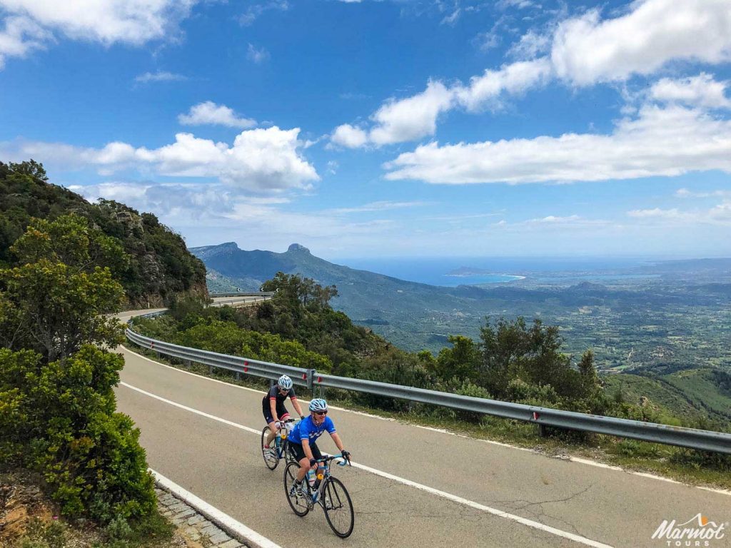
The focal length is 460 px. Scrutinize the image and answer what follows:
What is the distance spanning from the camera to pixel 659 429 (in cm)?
671

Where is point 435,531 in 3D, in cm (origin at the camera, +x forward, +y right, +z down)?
(503, 77, 282)

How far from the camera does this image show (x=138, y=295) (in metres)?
47.9

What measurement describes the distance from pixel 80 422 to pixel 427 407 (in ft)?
23.6

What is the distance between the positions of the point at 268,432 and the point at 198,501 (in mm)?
1462

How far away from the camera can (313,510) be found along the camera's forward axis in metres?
5.72

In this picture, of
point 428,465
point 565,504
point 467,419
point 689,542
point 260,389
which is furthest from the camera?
point 260,389

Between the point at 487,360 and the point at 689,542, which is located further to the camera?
the point at 487,360

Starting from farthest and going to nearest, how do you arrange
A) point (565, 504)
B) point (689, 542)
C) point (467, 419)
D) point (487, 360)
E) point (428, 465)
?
point (487, 360), point (467, 419), point (428, 465), point (565, 504), point (689, 542)

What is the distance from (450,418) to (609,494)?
4.17 m

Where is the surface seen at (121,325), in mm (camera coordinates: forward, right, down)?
(6180, -3282, 695)

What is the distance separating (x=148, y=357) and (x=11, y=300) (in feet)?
56.8

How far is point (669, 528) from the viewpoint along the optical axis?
195 inches

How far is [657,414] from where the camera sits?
28.9ft

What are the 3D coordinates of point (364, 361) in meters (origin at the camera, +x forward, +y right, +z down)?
(28.84, -0.07, 5.48)

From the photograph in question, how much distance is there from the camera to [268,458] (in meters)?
7.11

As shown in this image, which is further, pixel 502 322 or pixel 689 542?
pixel 502 322

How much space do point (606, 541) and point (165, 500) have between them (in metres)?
5.29

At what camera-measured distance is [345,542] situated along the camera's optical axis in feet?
16.2

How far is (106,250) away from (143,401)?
687cm

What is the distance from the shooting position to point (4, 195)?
4588 cm

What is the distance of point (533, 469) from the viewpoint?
6.80 meters
